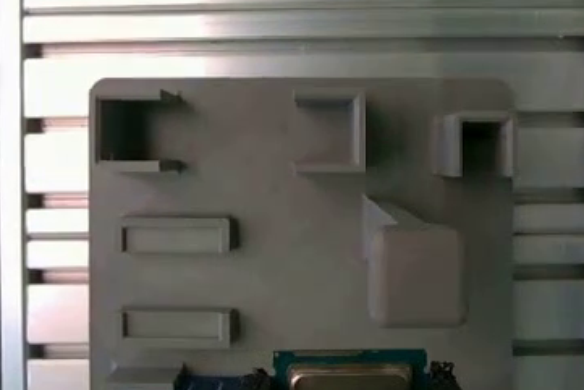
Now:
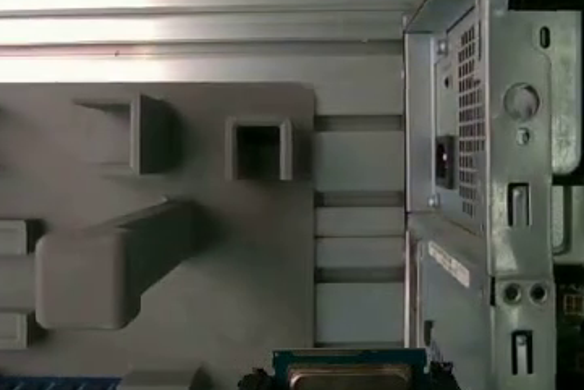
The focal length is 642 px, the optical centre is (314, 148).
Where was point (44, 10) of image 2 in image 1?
[235, 4]
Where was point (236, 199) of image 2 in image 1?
[436, 196]
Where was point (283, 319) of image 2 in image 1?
[483, 317]
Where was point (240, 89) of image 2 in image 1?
[439, 85]
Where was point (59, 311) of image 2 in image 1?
[402, 308]
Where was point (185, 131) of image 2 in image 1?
[383, 127]
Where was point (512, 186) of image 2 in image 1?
out of view
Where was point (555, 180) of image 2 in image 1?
out of view
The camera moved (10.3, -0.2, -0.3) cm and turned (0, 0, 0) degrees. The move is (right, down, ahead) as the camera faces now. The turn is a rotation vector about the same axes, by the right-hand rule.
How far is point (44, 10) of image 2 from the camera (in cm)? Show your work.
Same point in image 1: (235, 4)
Lens distortion: small
Corrected for the turn = (235, 4) rotated by (0, 0, 0) degrees = (235, 4)
Shift in x = 235 - 44 = 191 px
Pixels from centre = 235 - 314 = -79 px
Depth = (focal length * move right - pixels from centre * move ahead) / shift = (642 * 10.3 - (-79) * (-0.3)) / 191 = (6612.6 - 23.7) / 191 = 6588.9 / 191 = 34.5 cm
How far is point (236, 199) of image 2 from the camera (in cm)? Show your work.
Same point in image 1: (436, 196)
Lens distortion: small
Corrected for the turn = (436, 196) rotated by (0, 0, 0) degrees = (436, 196)
Shift in x = 436 - 236 = 200 px
Pixels from centre = 436 - 314 = 122 px
Depth = (focal length * move right - pixels from centre * move ahead) / shift = (642 * 10.3 - 122 * (-0.3)) / 200 = (6612.6 - (-36.6)) / 200 = 6649.2 / 200 = 33.2 cm
